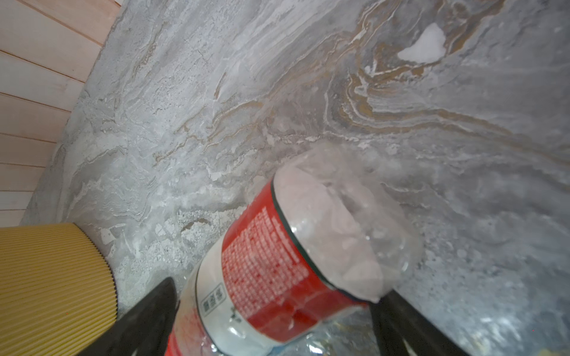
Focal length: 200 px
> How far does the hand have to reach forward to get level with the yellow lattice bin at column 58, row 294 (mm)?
66 mm.
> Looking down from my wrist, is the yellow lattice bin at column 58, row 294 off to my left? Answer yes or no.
Yes.
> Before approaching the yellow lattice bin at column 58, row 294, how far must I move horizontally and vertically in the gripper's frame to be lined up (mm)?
Left by 220 mm and down by 104 mm.
